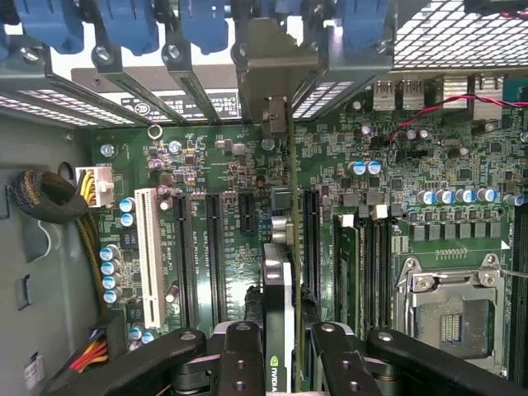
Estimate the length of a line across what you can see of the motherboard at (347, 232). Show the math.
Physical size ~ 27.5 cm
Edges: (99, 219), (513, 242)
Size in pixels = sqrt((513 - 99)**2 + (242 - 219)**2) = 415 px
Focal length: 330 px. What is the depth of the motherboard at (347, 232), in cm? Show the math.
Distance from the camera = focal length * physical size / size in pixels = 330 * 27.5 / 415 = 21.9 cm
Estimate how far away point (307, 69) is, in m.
0.101
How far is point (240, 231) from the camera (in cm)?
20.7
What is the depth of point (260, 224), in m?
0.210
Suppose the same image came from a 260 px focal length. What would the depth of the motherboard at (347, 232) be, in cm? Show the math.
Distance from the camera = focal length * physical size / size in pixels = 260 * 27.5 / 415 = 17.2 cm
